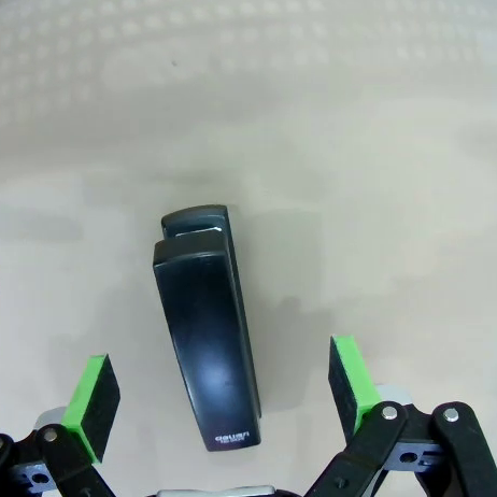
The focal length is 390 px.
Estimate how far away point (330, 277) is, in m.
0.194
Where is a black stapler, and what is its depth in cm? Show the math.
Pixel: (206, 336)
Edge pixels: (171, 335), (246, 322)
Size in pixels = √((246 − 171)² + (335 − 322)²) = 76 px
Actual size ≈ 2.9 cm
Distance from the camera = focal length × actual size ÷ size in pixels = 390 × 2.9 ÷ 76 = 14.9 cm
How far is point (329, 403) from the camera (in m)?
0.206
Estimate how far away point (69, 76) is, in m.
0.183
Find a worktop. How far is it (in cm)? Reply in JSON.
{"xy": [331, 143], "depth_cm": 18.3}
